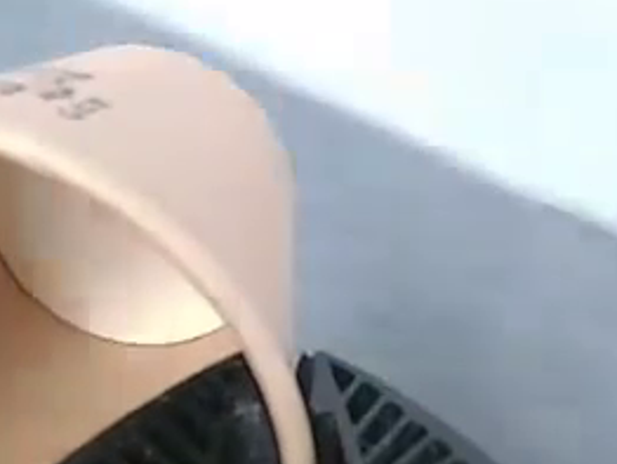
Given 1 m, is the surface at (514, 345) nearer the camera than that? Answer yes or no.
yes
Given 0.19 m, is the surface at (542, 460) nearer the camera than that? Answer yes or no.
no
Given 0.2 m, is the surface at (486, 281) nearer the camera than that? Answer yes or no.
no
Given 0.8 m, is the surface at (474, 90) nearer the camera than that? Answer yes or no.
yes
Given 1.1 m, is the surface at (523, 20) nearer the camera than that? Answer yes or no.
yes
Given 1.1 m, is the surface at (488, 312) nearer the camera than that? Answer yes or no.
yes
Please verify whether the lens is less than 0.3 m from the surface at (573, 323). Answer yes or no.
no
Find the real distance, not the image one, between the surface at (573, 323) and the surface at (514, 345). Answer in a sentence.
It's about 0.032 m.
